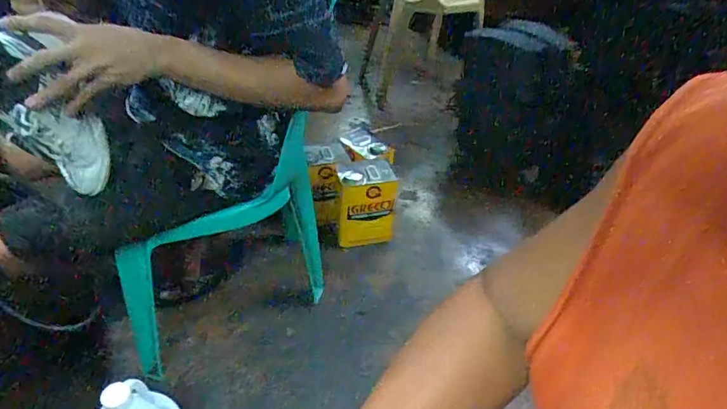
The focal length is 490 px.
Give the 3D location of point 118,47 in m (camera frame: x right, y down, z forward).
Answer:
(-0.328, -0.210, 0.652)

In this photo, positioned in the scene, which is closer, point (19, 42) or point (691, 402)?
point (691, 402)

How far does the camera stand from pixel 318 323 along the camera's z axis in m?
1.117

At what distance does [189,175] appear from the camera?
2.715 feet

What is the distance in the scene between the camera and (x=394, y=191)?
129.9 centimetres

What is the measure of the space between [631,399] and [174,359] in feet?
3.069

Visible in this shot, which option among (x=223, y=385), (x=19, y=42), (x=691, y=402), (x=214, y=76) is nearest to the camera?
(x=691, y=402)

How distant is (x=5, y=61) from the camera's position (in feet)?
1.952

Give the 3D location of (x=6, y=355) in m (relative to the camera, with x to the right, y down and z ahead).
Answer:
(-0.573, 0.242, 0.780)

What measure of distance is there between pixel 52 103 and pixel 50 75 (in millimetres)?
40

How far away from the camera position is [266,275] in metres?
1.028

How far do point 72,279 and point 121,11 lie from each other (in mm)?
441

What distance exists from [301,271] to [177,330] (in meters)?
0.274

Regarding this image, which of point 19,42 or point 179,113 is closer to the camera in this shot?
point 19,42

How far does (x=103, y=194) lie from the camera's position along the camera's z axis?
0.770 metres

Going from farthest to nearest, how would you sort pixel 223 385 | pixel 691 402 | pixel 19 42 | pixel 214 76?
1. pixel 223 385
2. pixel 214 76
3. pixel 19 42
4. pixel 691 402

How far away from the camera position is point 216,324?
101.6cm

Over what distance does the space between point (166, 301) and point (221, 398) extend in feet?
0.759

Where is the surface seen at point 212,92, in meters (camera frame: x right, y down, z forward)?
(-0.234, -0.174, 0.755)

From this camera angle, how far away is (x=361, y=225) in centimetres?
134.4

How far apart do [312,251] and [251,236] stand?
0.508 feet

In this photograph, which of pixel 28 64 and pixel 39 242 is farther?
pixel 39 242

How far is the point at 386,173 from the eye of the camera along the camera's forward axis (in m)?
1.294
